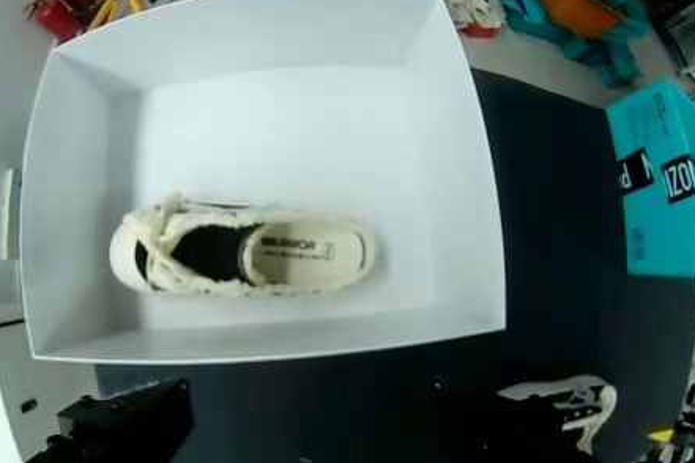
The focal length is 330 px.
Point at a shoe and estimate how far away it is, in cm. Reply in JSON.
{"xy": [178, 244], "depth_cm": 28.5}
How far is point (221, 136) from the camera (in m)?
0.337
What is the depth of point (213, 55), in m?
0.292
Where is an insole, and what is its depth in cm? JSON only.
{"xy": [304, 252], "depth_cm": 31.7}
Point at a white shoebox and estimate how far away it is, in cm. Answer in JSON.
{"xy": [325, 98], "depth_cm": 33.9}
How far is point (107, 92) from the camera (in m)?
0.307
